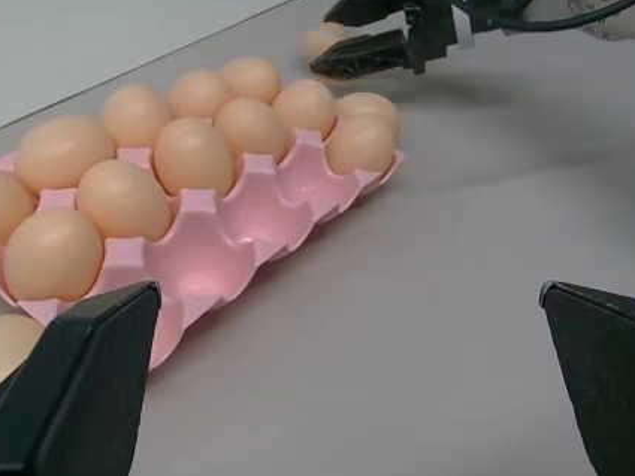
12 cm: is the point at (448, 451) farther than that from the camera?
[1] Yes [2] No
1
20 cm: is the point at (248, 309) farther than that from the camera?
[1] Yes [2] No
1
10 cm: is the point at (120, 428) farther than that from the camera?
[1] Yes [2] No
2
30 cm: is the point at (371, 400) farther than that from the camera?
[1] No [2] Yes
1
